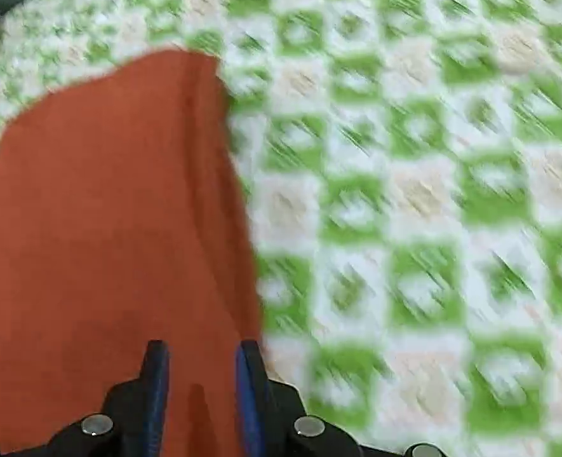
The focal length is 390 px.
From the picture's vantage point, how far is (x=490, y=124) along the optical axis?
0.197 m

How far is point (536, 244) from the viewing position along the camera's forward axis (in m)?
0.162

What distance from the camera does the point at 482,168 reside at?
19.0 centimetres

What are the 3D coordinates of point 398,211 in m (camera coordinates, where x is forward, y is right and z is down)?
(0.205, 0.063, -0.010)

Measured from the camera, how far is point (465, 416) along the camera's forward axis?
0.142 metres

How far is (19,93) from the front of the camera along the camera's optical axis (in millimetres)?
375

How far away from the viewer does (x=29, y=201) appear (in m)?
0.249

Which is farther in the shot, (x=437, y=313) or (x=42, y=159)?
(x=42, y=159)

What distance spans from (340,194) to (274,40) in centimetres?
13.9

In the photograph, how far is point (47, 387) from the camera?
7.21 inches

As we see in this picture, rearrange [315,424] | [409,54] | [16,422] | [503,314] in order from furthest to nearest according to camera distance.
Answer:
[409,54] > [16,422] > [503,314] > [315,424]

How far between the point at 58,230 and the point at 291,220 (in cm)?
14.8

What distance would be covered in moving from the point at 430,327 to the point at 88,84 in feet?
0.976

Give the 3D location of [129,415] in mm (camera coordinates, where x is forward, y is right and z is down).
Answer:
(79, -34, 44)

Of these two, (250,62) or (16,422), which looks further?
(250,62)

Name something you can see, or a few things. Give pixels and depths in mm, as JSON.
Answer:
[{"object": "cloth", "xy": [109, 246], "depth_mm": 204}]

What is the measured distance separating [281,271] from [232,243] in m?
0.034

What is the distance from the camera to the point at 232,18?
28.6 cm
